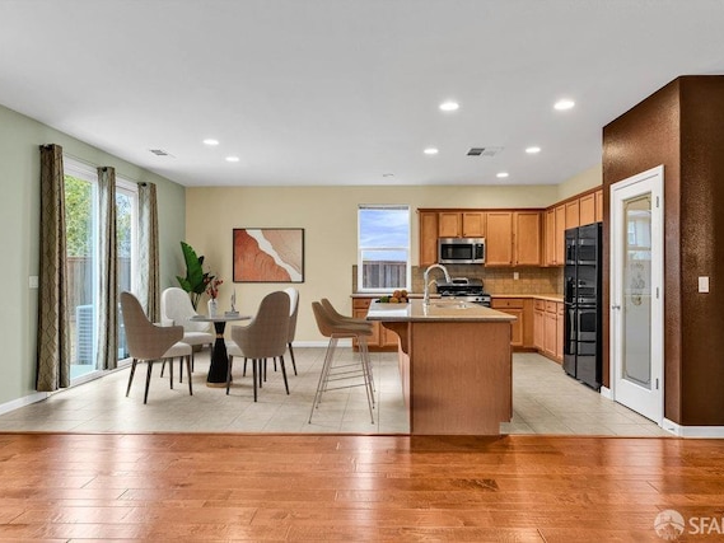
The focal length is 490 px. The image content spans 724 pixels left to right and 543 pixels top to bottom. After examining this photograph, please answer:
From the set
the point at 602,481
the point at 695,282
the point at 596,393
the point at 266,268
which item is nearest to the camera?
the point at 602,481

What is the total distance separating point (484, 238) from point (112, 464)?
596 cm

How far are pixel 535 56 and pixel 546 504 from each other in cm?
271

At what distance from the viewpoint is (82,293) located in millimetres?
5501

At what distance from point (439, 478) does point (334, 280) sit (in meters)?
5.35

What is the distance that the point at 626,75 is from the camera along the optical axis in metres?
3.49

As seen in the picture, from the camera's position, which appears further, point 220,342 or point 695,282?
point 220,342

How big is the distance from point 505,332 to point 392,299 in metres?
1.79

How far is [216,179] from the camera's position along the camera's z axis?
7.51m

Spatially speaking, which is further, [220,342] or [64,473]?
[220,342]

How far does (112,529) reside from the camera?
2.30 metres

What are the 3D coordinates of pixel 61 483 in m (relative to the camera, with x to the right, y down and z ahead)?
(-1.69, 1.19, 2.79)

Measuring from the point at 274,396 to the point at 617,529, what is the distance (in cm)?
323

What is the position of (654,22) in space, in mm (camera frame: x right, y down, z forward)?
(1660, -1414, 2739)

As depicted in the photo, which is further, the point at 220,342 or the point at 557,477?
the point at 220,342

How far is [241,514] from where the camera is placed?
7.97 ft

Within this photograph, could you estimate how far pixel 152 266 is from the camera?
21.8ft

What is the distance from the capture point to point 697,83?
351 centimetres

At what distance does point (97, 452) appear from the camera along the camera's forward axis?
3294 mm

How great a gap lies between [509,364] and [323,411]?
5.34 feet

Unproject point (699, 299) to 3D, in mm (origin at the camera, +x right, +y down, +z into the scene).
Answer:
(2432, 202, 3475)

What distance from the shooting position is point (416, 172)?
687cm

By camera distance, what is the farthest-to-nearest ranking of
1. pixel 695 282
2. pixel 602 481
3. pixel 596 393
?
pixel 596 393
pixel 695 282
pixel 602 481
